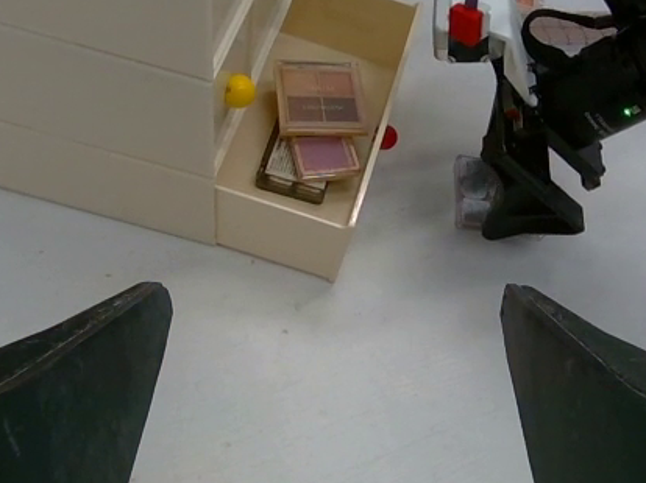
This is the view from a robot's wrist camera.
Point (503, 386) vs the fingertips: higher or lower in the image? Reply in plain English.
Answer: Point (503, 386) is lower in the image.
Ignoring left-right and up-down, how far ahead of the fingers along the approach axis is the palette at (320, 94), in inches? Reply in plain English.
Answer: Roughly 11.6 inches.
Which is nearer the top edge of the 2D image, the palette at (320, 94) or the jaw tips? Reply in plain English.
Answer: The palette at (320, 94) is nearer the top of the 2D image than the jaw tips.
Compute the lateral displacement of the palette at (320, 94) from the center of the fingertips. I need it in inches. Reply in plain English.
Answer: It's 0.9 inches left.
